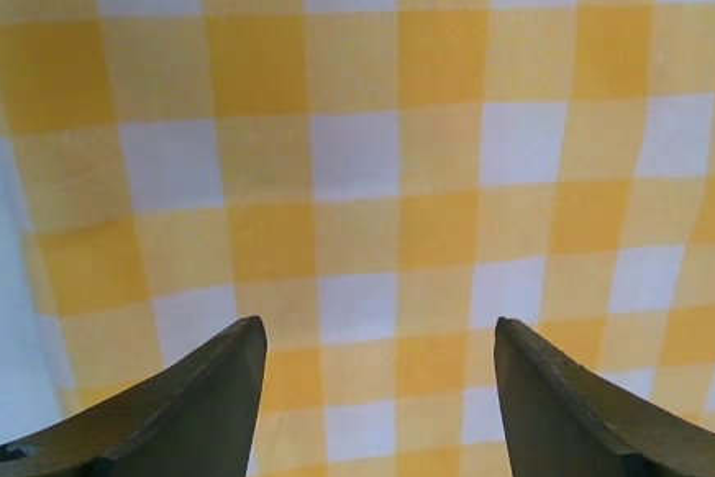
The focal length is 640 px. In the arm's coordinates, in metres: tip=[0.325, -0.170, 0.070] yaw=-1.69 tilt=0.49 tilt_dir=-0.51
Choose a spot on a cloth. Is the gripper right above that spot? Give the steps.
Cloth: at (382, 104)
Where the gripper would land: (337, 254)
Error right in the image ≈ 0.014 m
Error up in the image ≈ 0.045 m
Image right, in the arm's axes = (cos(yaw), sin(yaw)) = (cos(-1.69), sin(-1.69)) = (-0.119, -0.993)
Image up, in the arm's axes = (-sin(yaw), cos(yaw)) = (0.993, -0.119)
Move = error right × image right + error up × image up = 0.014 × (-0.119, -0.993) + 0.045 × (0.993, -0.119) = (0.043, -0.019) m
Target = tip + move = (0.325, -0.170) + (0.043, -0.019) = (0.368, -0.189) m
Length of the move = √(0.043² + (-0.019)²) = 0.047 m
Lined up (within 0.02 m)? 0.047 ≥ 0.02, so no
